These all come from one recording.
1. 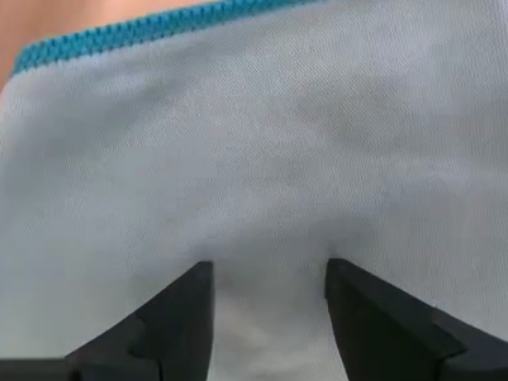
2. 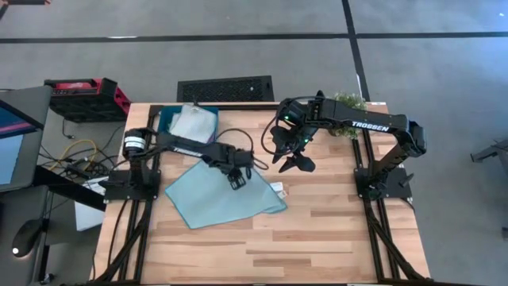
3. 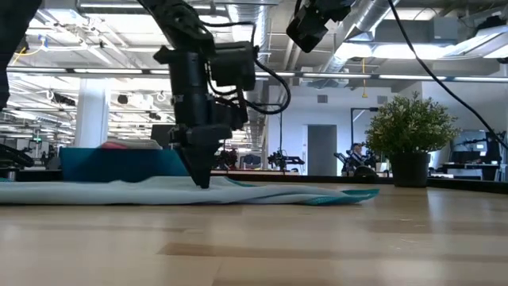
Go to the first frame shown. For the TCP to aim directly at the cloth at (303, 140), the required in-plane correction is 0.3 in right and 1.4 in up.
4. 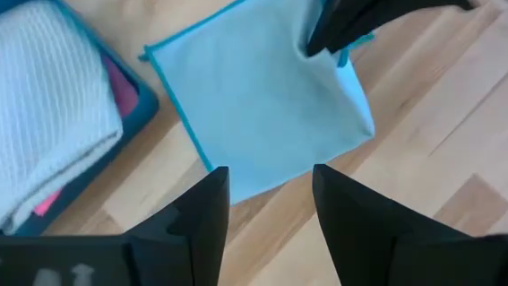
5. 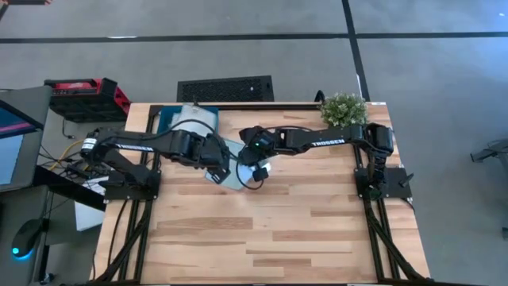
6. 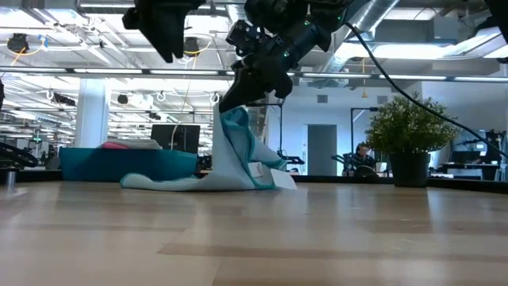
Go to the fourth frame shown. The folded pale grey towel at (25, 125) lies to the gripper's left.
